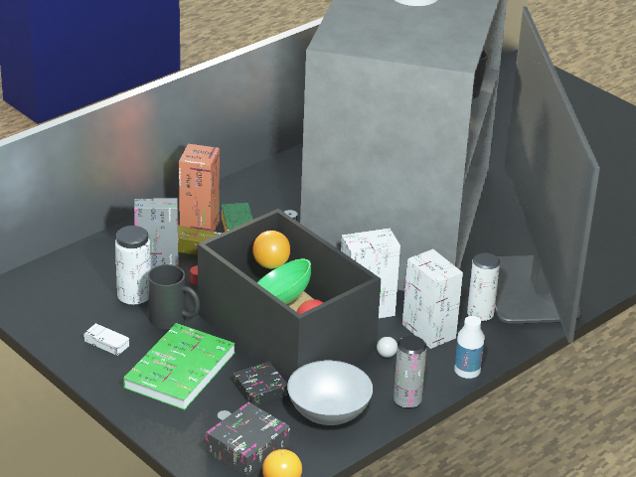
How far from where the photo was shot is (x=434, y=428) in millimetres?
4204

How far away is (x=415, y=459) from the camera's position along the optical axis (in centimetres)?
410.5

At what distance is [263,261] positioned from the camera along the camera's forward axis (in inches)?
123.64

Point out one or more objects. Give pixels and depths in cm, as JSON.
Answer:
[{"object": "bowl", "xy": [287, 280], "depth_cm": 316.1}, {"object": "box", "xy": [246, 438], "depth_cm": 285.6}]

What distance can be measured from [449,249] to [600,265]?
1.228 feet

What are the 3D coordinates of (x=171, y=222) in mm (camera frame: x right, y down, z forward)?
(-291, -33, 3252)

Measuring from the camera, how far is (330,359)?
3062 millimetres

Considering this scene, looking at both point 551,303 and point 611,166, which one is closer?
point 551,303

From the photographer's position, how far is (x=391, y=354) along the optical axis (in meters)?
3.112

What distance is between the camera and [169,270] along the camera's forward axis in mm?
3186

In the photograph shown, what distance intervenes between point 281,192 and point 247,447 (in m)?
0.892

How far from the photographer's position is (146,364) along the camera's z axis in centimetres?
305.3

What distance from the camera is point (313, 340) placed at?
3000mm

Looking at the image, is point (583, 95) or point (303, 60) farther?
point (583, 95)

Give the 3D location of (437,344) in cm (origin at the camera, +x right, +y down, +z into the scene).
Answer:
(23.1, 20.4, 316.4)

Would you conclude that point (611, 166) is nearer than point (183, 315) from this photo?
No

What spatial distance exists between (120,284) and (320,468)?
61.0cm

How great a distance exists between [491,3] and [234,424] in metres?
1.001
